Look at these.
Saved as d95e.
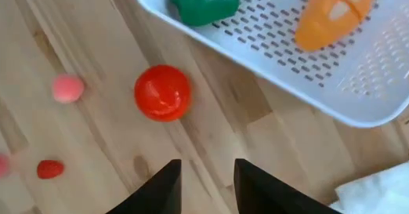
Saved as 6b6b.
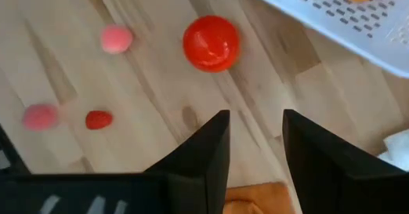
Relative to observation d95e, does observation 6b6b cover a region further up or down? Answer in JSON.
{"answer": "down"}
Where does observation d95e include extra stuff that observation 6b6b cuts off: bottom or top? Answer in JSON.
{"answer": "top"}
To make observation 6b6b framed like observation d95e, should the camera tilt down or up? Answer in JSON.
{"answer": "up"}
